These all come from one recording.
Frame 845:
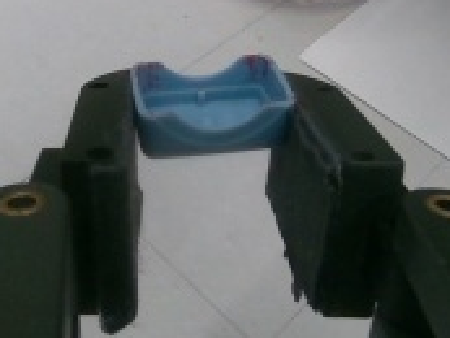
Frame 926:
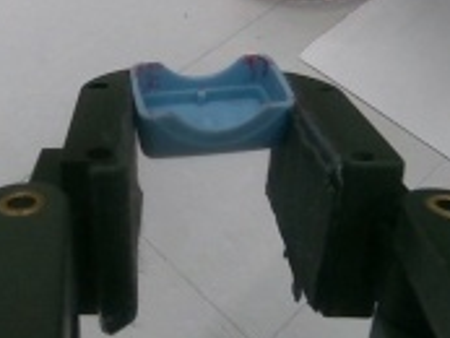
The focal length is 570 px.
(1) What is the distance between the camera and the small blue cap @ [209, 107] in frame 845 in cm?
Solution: around 9 cm
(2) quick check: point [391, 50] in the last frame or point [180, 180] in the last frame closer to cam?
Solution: point [180, 180] in the last frame
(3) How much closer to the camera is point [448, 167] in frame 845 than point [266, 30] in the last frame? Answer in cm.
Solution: 3 cm
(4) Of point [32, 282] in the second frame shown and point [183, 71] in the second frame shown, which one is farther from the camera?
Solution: point [183, 71] in the second frame shown
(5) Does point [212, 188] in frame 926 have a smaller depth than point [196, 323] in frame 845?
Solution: no
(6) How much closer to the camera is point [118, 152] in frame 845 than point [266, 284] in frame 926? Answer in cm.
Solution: 10 cm
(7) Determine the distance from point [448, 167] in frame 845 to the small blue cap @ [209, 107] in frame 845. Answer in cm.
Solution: around 14 cm
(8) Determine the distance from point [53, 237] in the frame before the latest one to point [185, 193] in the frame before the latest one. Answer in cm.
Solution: around 12 cm
